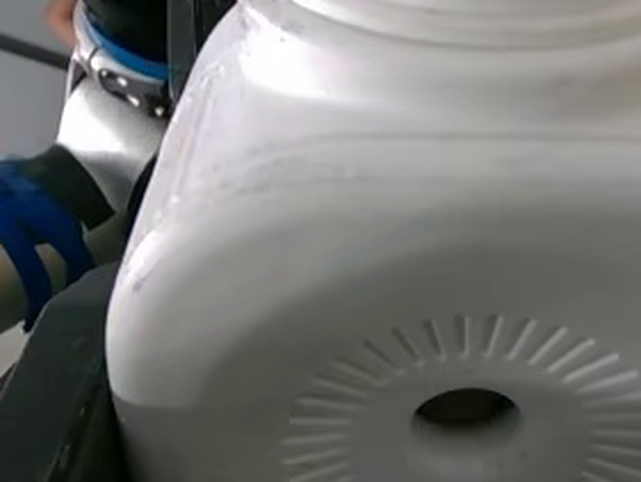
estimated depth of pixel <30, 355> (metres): 0.077
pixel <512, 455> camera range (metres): 0.073
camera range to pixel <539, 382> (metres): 0.067
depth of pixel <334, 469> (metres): 0.074
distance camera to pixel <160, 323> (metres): 0.063
